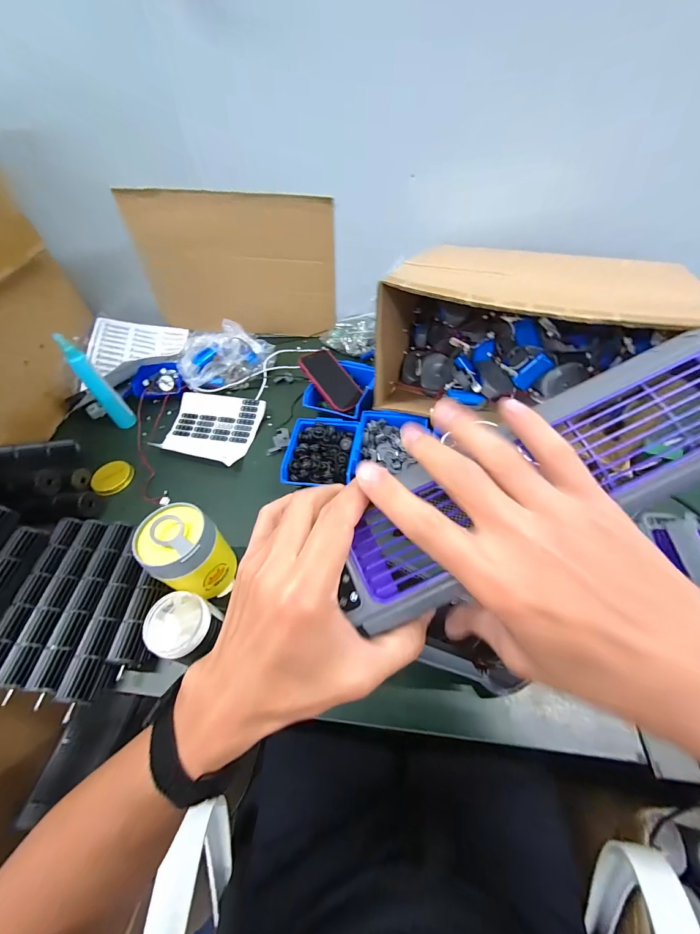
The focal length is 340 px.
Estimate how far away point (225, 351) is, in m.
0.722
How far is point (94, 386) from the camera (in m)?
0.655
